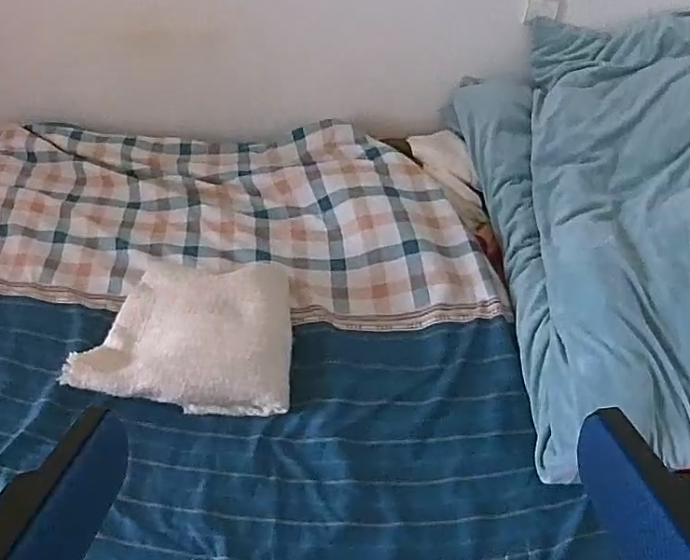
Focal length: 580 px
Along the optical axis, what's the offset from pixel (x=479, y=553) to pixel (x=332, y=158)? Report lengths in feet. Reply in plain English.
Relative to pixel (x=479, y=553), pixel (x=332, y=158) is further back by 2.0 feet.
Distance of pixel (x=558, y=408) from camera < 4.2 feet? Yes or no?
yes
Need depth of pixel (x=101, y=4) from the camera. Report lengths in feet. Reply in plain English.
Pixel (x=101, y=4) lies at roughly 4.0 feet from the camera.
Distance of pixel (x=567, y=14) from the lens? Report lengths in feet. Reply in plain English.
The distance between the lens and pixel (x=567, y=14) is 4.1 feet.
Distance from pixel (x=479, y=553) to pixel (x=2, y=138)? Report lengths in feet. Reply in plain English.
The 3D distance between pixel (x=2, y=138) and pixel (x=479, y=553) comes to 5.3 feet.
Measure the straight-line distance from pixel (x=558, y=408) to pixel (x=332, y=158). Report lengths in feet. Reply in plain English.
The Euclidean distance from pixel (x=558, y=408) to pixel (x=332, y=158) measures 2.8 feet.
